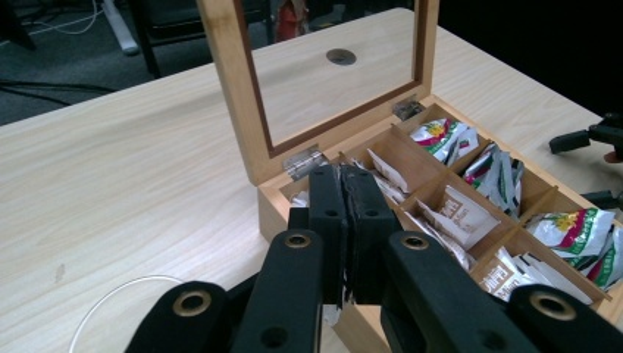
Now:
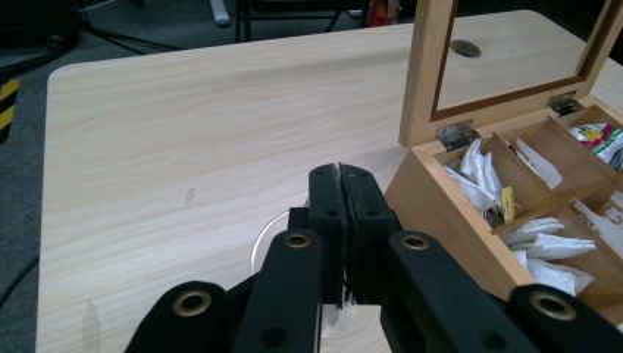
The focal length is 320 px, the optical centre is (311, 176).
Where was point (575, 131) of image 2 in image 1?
[422, 130]
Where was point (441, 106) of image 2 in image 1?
[281, 140]
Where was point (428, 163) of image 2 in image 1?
[274, 199]
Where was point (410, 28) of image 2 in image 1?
[288, 45]
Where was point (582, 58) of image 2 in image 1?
[413, 63]
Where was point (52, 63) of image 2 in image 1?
out of view
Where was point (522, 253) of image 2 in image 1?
hidden
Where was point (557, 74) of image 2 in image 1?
[394, 83]
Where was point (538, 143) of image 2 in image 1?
[387, 150]
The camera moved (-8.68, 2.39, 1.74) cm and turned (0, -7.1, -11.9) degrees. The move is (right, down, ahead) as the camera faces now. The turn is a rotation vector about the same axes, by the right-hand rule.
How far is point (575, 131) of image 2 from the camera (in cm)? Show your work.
Match in image 1: (422, 130)
Lens distortion: small
With the camera's turn undone = (422, 130) rotated by (0, 7.1, 11.9) degrees = (476, 157)
Parallax in x = 476 - 575 = -99 px
Pixels from centre = 476 - 311 = 165 px
Depth = (focal length * move right - pixels from centre * move ahead) / parallax = (320 * (-8.68) - 165 * 1.74) / (-99) = (-2777.6 - 287.1) / (-99) = -3064.7 / (-99) = 31.0 cm
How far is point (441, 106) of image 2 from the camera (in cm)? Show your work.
Match in image 1: (281, 140)
Lens distortion: small
With the camera's turn undone = (281, 140) rotated by (0, 7.1, 11.9) degrees = (329, 139)
Parallax in x = 329 - 441 = -112 px
Pixels from centre = 329 - 311 = 18 px
Depth = (focal length * move right - pixels from centre * move ahead) / parallax = (320 * (-8.68) - 18 * 1.74) / (-112) = (-2777.6 - 31.32) / (-112) = -2808.92 / (-112) = 25.1 cm
